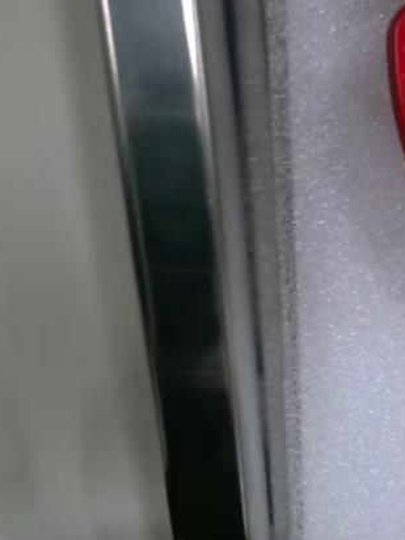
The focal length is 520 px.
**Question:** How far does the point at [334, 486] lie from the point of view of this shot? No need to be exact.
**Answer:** Roughly 10 centimetres.

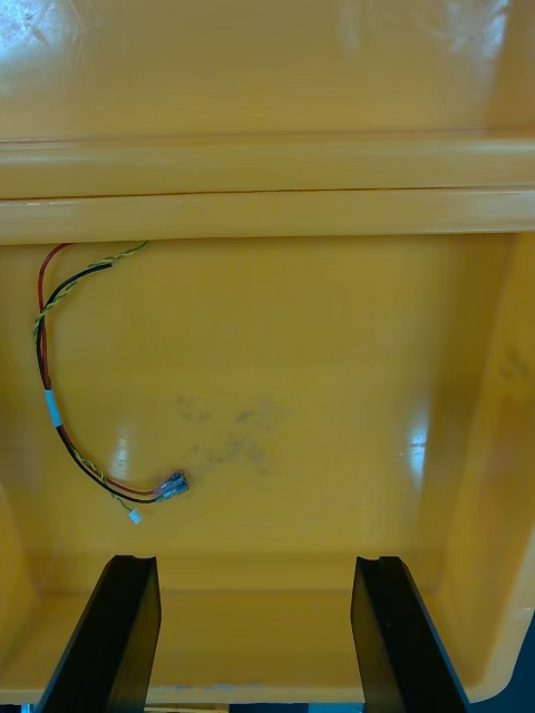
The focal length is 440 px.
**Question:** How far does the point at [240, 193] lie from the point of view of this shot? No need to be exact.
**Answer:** Roughly 15 centimetres.

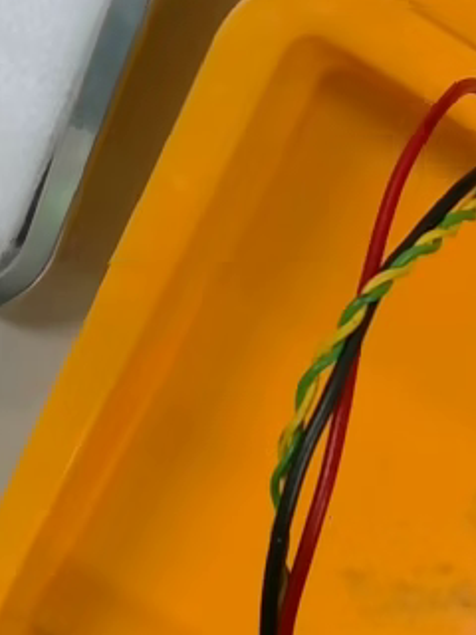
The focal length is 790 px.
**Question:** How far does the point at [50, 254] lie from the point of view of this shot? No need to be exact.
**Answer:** Roughly 26 centimetres.

